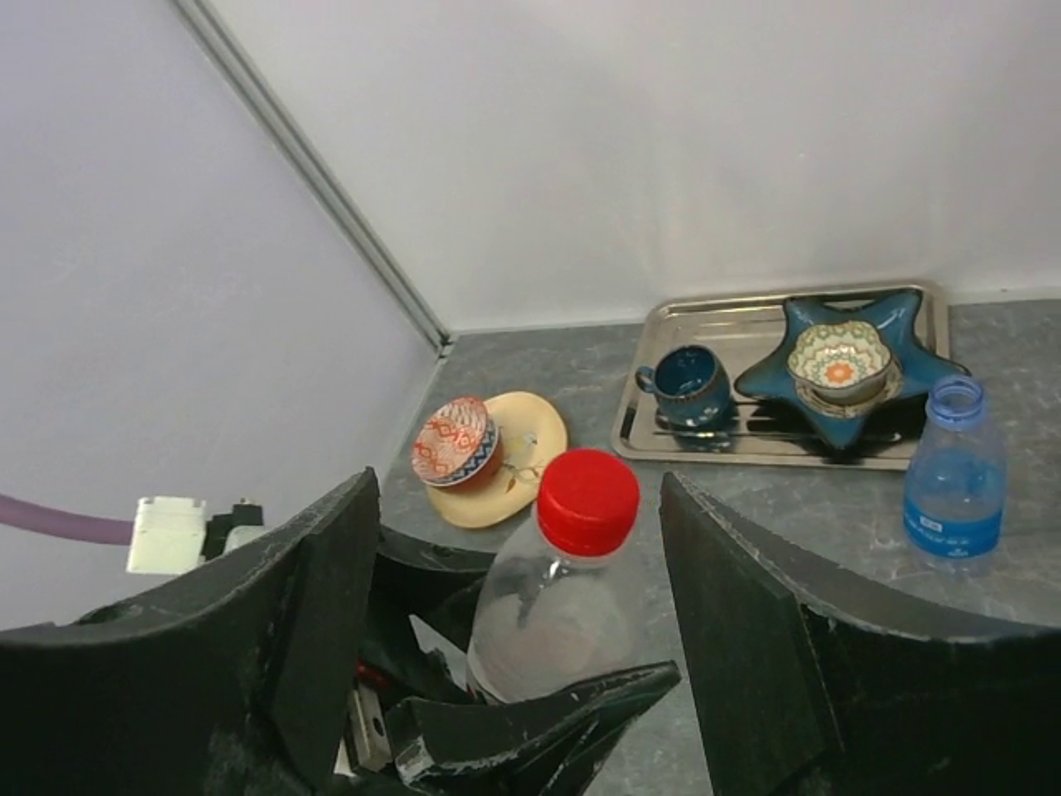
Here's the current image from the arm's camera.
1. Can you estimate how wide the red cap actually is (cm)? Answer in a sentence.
The width of the red cap is 3.0cm.
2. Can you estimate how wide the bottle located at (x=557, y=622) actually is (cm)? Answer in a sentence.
The width of the bottle located at (x=557, y=622) is 6.0cm.
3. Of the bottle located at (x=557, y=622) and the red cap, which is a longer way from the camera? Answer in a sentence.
In this photo, of the bottle located at (x=557, y=622) and the red cap, the more distant one is the bottle.
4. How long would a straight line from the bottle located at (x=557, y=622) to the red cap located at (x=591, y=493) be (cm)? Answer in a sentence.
The real-world distance between the bottle located at (x=557, y=622) and the red cap located at (x=591, y=493) is approximately 5.8cm.
